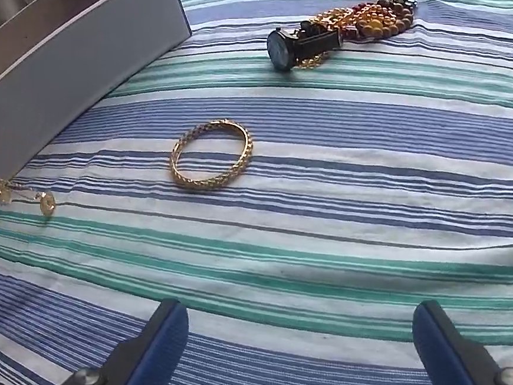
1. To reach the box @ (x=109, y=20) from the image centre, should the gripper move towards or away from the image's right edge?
Away from
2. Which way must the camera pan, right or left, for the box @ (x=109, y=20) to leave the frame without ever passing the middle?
Right
